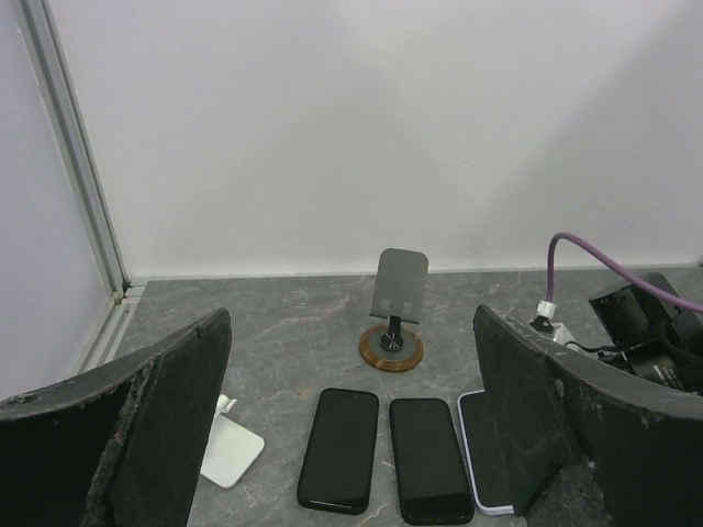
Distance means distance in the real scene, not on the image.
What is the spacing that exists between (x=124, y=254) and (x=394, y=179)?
1.587ft

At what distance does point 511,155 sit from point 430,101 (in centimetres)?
17.8

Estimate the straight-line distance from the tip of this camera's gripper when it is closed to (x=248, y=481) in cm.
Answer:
38.8

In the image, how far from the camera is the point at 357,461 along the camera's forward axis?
0.469 metres

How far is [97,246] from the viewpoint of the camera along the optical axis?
696mm

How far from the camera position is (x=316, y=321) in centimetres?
67.6

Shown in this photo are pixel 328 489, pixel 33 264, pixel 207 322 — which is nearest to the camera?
pixel 207 322

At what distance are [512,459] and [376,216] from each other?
26.19 inches

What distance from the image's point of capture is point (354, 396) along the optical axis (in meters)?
0.542

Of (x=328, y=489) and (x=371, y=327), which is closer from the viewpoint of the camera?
(x=328, y=489)

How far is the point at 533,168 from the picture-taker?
75.5cm

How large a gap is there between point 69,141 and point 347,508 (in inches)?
24.06

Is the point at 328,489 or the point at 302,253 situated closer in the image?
the point at 328,489

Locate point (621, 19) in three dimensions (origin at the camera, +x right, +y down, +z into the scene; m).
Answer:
(0.397, -0.371, 0.641)

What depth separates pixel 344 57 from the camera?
2.037 ft

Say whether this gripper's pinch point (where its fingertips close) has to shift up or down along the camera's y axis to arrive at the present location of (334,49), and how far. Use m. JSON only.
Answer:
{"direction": "up", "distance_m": 0.327}

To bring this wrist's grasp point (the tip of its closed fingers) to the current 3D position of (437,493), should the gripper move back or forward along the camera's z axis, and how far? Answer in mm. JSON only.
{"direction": "forward", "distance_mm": 296}

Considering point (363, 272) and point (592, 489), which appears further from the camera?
point (363, 272)

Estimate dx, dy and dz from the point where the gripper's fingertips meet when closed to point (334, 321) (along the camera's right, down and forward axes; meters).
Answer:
(-0.035, 0.070, 0.528)

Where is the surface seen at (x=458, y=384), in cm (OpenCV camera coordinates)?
(13.6, 16.2, 58.2)

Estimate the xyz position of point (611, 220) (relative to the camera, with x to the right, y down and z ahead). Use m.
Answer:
(0.497, -0.088, 0.837)

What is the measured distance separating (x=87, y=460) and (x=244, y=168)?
26.04 inches

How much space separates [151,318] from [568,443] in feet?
2.228

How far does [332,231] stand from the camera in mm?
769

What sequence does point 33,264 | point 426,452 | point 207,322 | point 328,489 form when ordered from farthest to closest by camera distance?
point 33,264 → point 426,452 → point 328,489 → point 207,322

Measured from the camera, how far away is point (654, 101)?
2.353ft

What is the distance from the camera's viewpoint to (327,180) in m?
0.718
